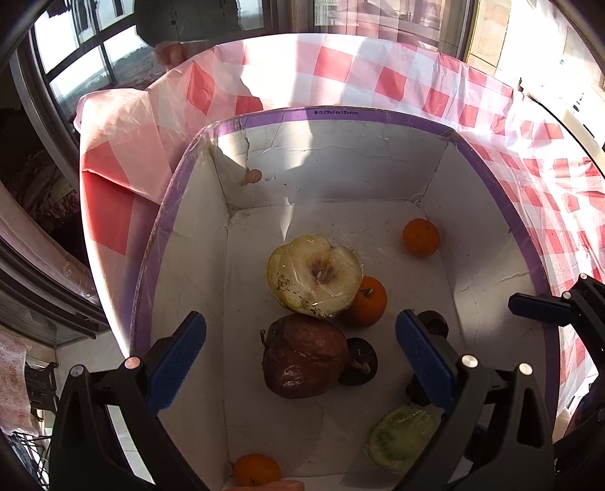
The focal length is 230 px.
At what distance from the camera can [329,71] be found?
0.963 ft

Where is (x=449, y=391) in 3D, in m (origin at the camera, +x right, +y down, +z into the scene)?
(0.050, 0.048, 0.056)

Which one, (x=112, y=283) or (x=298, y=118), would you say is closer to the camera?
(x=112, y=283)

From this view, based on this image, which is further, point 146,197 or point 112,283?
point 146,197

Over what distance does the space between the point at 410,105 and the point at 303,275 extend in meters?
0.400

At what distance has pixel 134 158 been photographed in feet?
0.351

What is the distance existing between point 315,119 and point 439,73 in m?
0.340

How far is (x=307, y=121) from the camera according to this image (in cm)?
18.6

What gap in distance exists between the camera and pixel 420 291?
0.708ft

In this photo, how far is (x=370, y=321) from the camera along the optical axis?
18.1 centimetres

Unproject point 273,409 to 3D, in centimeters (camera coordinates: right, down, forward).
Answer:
(-2.4, 13.9, 16.6)

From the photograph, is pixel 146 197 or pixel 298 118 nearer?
pixel 146 197

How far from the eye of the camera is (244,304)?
21.5cm

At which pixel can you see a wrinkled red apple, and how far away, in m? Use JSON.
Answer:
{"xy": [304, 357], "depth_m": 0.137}

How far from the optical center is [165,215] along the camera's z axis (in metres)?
0.126

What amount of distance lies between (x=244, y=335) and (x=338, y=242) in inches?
5.28

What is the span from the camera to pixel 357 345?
17.8 cm

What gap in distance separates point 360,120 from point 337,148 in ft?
0.120
